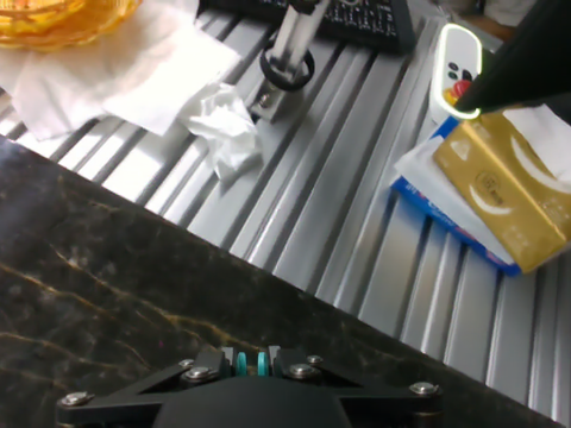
Which has the larger distance to the camera, pixel (497,194) or pixel (401,139)? Answer: pixel (401,139)
Find the real distance, not the image one, between pixel (143,353) and the yellow tissue box at (512,178). Answer: roughly 324mm
Okay, how far behind pixel (150,406) does the yellow tissue box at (512,178) sit? Answer: roughly 341mm
What's the range from the camera to pixel (401,43)? Answer: roughly 658mm
